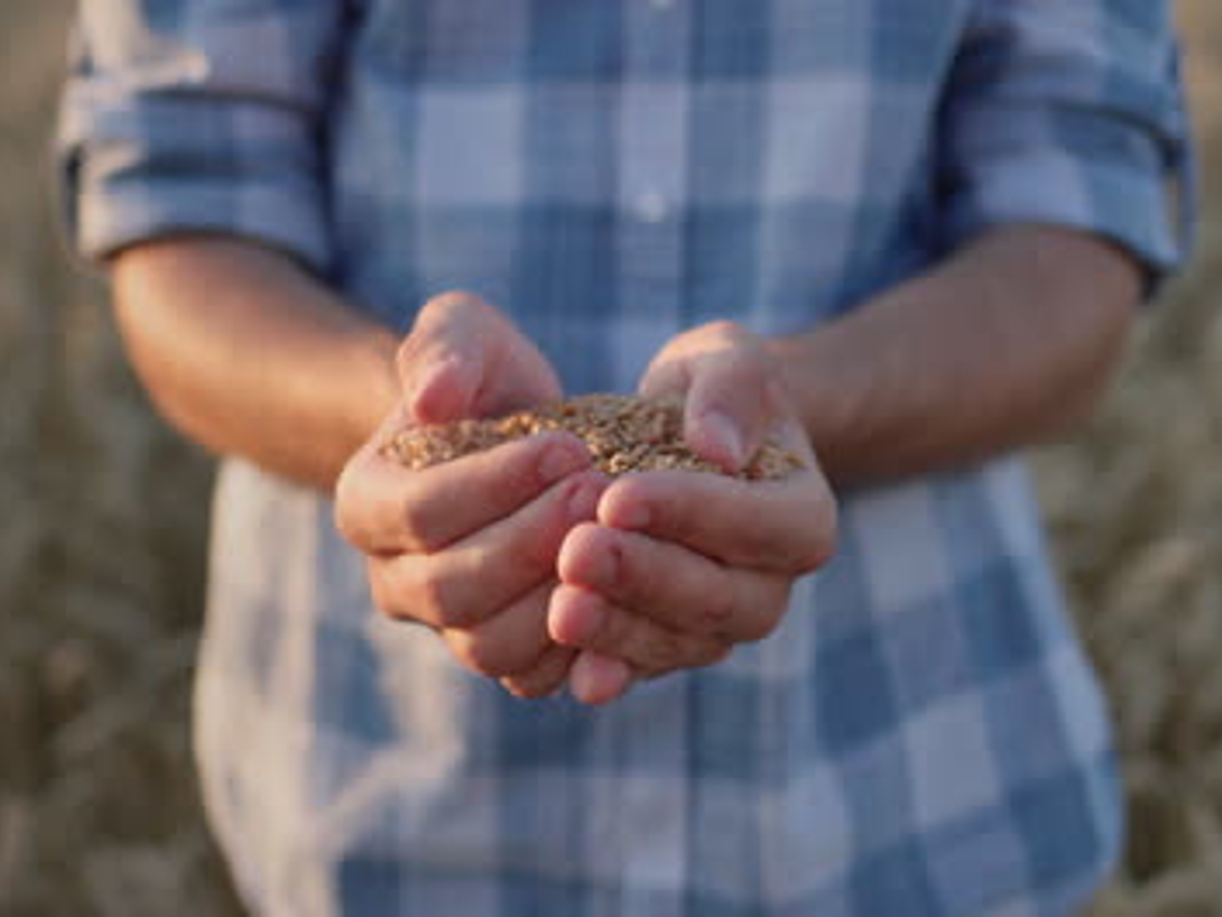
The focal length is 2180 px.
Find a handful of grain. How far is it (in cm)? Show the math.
Position in the image: (595, 428)
Edges: (383, 446), (800, 460)
Size in pixels = sqrt((800 - 383)^2 + (460 - 446)^2) = 417 px
Physical size: about 14.0 cm
Distance from the camera = focal length * physical size / size in pixels = 2180 * 14.0 / 417 = 73.2 cm
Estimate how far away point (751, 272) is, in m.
0.82
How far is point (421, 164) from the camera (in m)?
0.83
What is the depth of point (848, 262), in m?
0.83
